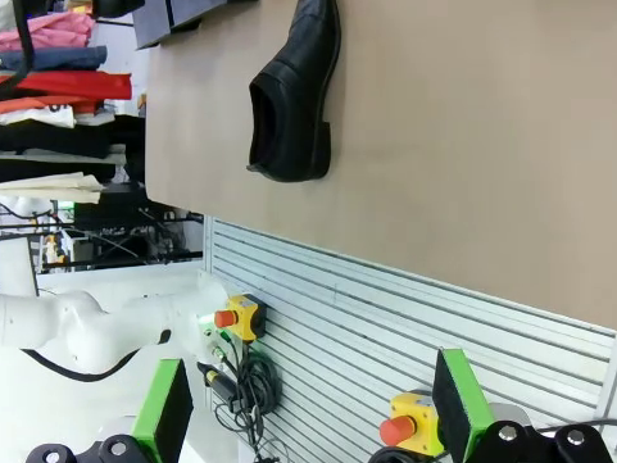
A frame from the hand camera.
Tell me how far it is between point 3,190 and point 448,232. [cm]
Estimated: 202.3 cm.
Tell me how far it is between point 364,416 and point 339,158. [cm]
Estimated: 46.0 cm.
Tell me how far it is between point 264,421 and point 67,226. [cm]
Estimated: 248.5 cm.
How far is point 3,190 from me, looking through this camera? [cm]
The camera is 178.1 cm from point 3,190.
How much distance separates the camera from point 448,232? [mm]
I'd say 457 mm.
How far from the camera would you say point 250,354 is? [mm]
It's about 1022 mm away.
